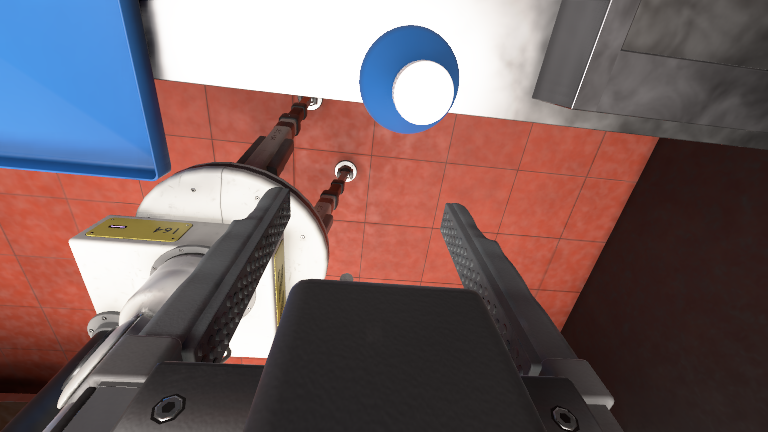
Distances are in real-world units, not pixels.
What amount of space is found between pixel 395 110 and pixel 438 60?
47 mm

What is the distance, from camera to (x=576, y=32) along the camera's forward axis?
0.333 metres

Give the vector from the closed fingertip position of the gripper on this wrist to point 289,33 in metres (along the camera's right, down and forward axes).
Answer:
(-0.102, -0.209, 0.199)

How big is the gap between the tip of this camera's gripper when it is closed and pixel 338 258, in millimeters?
1461

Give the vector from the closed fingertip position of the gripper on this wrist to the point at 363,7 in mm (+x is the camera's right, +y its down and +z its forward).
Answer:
(-15, -234, 190)

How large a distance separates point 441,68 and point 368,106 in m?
0.090

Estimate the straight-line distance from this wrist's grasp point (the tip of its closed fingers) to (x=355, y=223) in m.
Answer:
1.346

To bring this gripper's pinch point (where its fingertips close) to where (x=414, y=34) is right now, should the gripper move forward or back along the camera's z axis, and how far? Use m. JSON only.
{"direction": "forward", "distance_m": 0.070}

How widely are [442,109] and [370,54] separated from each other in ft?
0.297

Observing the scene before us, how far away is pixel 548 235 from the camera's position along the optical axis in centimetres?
158.4

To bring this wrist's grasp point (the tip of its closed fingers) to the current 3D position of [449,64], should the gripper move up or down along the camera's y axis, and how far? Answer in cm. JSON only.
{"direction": "up", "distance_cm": 11.4}

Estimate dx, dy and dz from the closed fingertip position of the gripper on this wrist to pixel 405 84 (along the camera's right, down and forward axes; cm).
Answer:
(2.2, -7.7, 2.5)

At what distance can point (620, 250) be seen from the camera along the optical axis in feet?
5.003

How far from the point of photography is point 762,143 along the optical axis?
453 mm

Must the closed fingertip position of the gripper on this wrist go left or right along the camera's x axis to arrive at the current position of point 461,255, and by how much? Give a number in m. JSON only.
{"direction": "right", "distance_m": 0.042}

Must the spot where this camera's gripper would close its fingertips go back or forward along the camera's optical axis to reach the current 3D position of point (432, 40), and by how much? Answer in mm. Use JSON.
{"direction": "forward", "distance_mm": 72}

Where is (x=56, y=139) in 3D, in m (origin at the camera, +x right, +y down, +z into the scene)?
(-0.424, -0.099, 0.408)

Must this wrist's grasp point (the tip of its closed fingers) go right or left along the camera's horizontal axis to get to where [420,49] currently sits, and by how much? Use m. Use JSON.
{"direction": "right", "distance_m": 0.035}

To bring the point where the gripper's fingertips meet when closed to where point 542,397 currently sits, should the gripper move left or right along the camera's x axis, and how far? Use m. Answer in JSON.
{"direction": "right", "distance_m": 0.038}

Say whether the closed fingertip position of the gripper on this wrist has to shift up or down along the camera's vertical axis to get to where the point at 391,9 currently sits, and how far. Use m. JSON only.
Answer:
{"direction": "up", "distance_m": 0.233}
